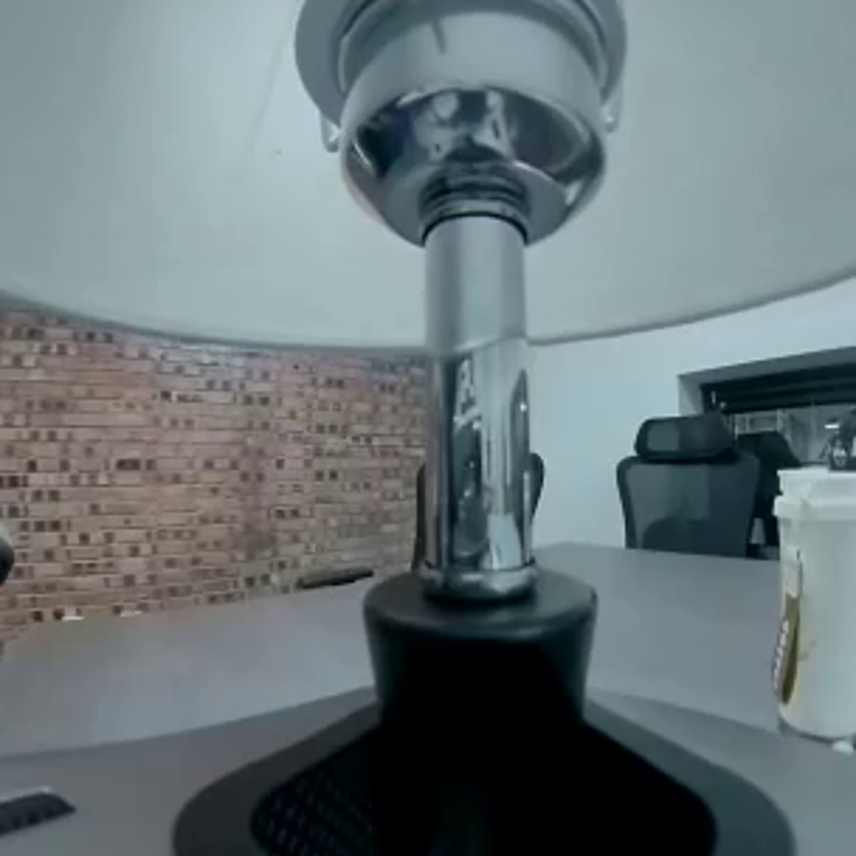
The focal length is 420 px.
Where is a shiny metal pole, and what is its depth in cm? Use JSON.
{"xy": [480, 539], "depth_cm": 6.9}
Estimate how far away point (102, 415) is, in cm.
137.7
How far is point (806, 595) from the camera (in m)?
0.23
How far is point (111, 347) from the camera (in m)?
1.39
